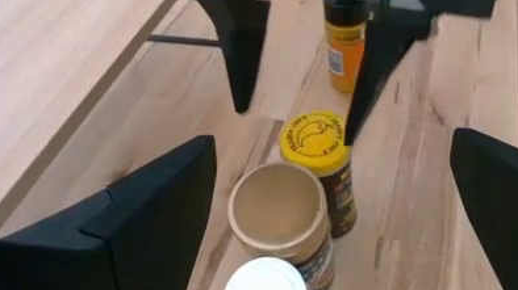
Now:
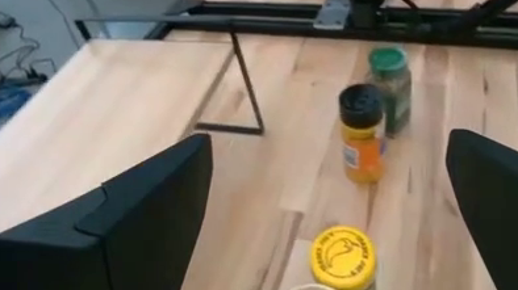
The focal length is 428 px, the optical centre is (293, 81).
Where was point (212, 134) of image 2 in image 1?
[193, 48]
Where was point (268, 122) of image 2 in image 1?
hidden
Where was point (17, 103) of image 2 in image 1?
hidden
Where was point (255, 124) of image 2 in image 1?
hidden
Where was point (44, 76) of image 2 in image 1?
hidden
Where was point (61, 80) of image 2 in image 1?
out of view
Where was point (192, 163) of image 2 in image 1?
on the gripper
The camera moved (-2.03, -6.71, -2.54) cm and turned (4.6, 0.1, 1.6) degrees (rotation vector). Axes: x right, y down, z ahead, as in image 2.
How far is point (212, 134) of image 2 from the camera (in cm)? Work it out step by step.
Match in image 1: (193, 48)
Lens distortion: small
Corrected for the turn = (193, 48) rotated by (-4.6, -0.1, -1.6) degrees = (192, 85)
Disparity in y = 85 - 134 = -49 px
Pixels from centre = 85 - 81 = 4 px
Depth = (focal length · move down - pixels from centre · move ahead) / disparity = (428 · (-6.71) - 4 · (-2.54)) / (-49) = (-2871.88 - (-10.16)) / (-49) = -2861.72 / (-49) = 58.4 cm
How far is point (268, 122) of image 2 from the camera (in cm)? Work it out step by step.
Match in image 1: hidden, so can't triangulate
Depth ≈ 57.8 cm
